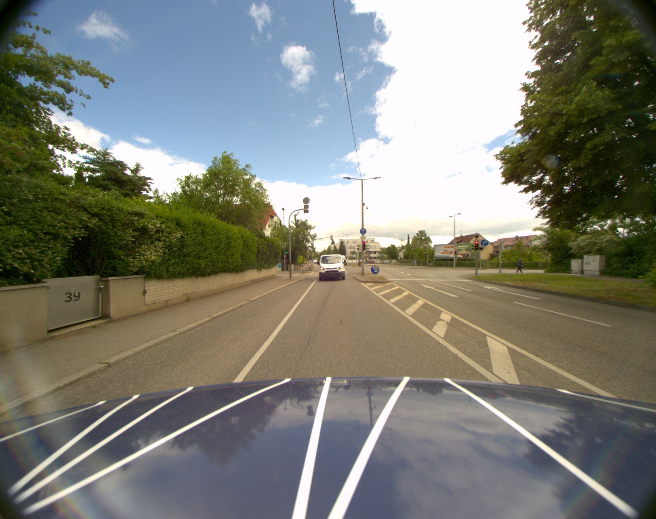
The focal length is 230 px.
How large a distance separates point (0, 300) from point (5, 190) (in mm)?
1785

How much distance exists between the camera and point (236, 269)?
1185 cm

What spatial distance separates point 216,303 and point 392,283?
30.5 ft

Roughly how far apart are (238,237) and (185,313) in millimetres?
5349

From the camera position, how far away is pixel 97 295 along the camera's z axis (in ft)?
17.9

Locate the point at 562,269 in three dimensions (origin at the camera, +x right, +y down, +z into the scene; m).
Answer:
(18.90, 0.58, 18.67)

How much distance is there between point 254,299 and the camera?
9.91 m

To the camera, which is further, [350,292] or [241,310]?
[350,292]

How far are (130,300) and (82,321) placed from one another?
1.06 metres

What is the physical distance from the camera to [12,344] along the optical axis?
154 inches

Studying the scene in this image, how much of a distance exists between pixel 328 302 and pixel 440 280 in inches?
365

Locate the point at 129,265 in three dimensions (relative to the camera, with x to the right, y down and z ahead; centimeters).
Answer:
(-507, 10, 585)

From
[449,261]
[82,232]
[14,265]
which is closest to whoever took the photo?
[14,265]

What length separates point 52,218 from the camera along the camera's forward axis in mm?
4212

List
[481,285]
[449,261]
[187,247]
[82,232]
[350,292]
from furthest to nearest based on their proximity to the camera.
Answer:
[449,261]
[481,285]
[350,292]
[187,247]
[82,232]

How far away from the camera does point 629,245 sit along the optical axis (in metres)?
14.9

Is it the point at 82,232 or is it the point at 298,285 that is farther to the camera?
the point at 298,285

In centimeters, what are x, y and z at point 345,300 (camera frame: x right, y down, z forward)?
(58, 139, 834)

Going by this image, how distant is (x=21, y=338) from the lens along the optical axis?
4.02 metres

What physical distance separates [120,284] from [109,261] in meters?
0.72

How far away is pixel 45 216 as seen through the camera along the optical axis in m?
4.17

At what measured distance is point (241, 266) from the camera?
1232 centimetres
